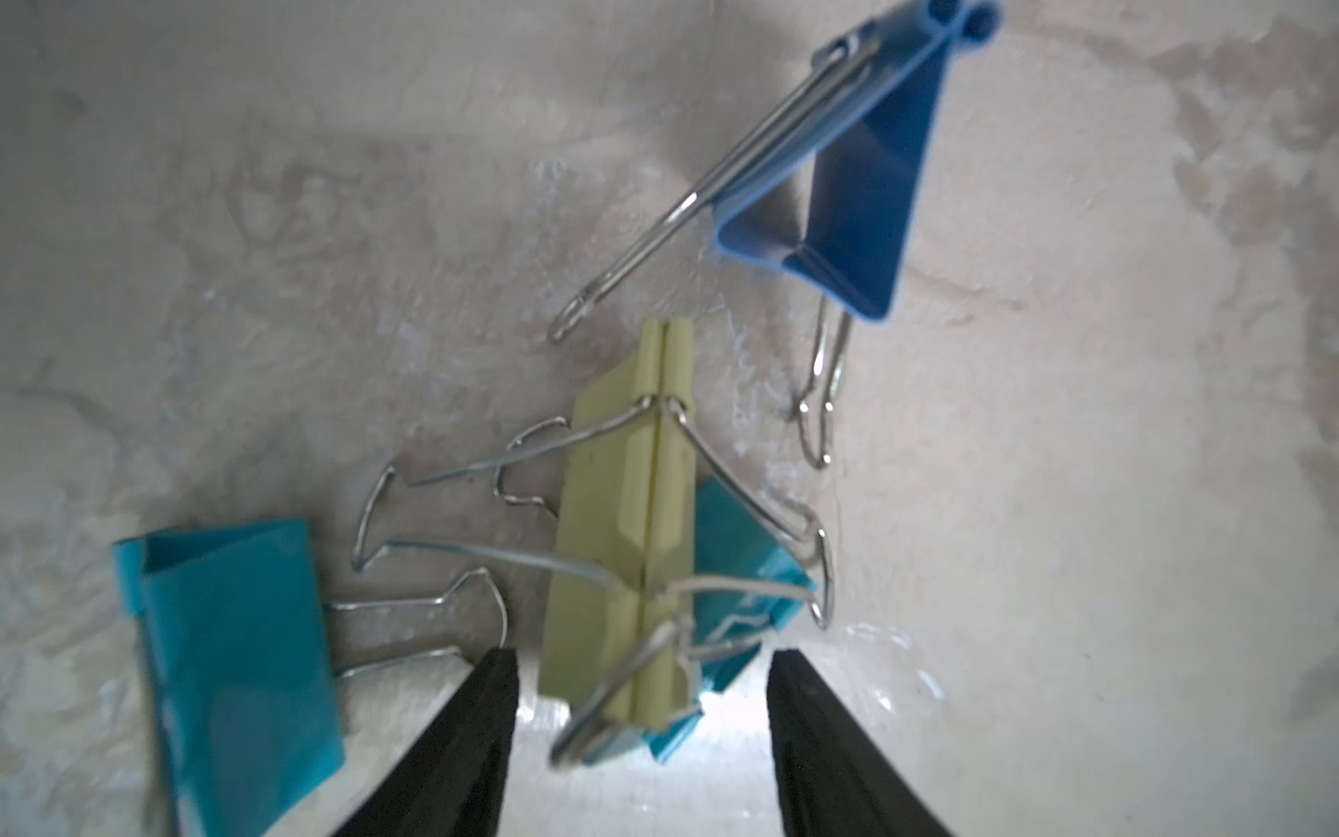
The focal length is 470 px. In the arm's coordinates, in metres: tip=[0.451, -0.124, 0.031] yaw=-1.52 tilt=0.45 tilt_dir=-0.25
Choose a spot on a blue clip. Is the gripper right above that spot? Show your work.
Blue clip: pixel (220, 597)
Where the gripper would land: (643, 645)
Gap right in the image ≈ -0.075 m
Gap up in the image ≈ 0.020 m
Image right, in the arm's axes = (cos(yaw), sin(yaw)) = (cos(-1.52), sin(-1.52)) = (0.051, -0.999)
Image up, in the arm's axes = (-sin(yaw), cos(yaw)) = (0.999, 0.051)
Move = gap right × image right + gap up × image up = -0.075 × (0.051, -0.999) + 0.020 × (0.999, 0.051) = (0.016, 0.076) m
New position = tip + move = (0.451, -0.124) + (0.016, 0.076) = (0.467, -0.048) m
Distance to move = √(0.016² + 0.076²) = 0.078 m
Lined up (within 0.02 m)? 0.078 ≥ 0.02, so no
